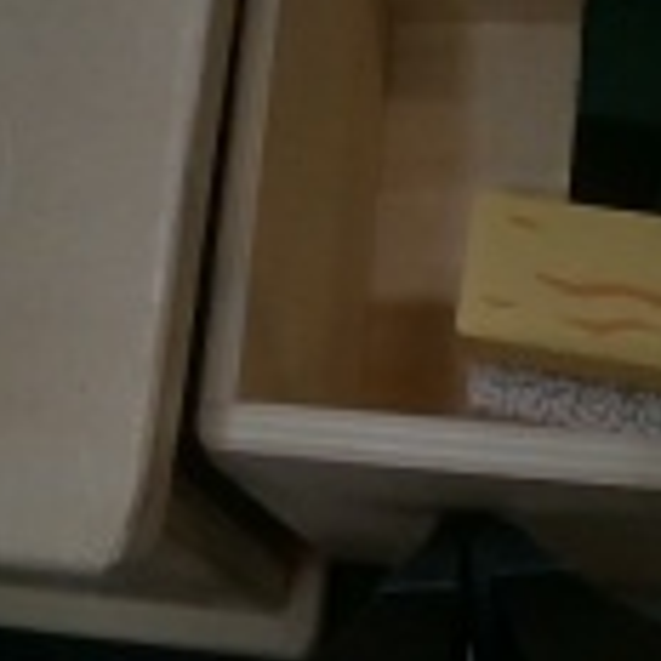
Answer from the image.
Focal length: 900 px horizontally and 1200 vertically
The distance between the lens and the spot at pixel column 19, row 453 is 12.4 centimeters.
The distance between the lens and the spot at pixel column 99, row 82 is 13.6 centimeters.
The distance between the lens and the spot at pixel column 190, row 658 is 22.3 centimeters.
The distance between the lens and the spot at pixel column 122, row 413 is 12.2 centimeters.
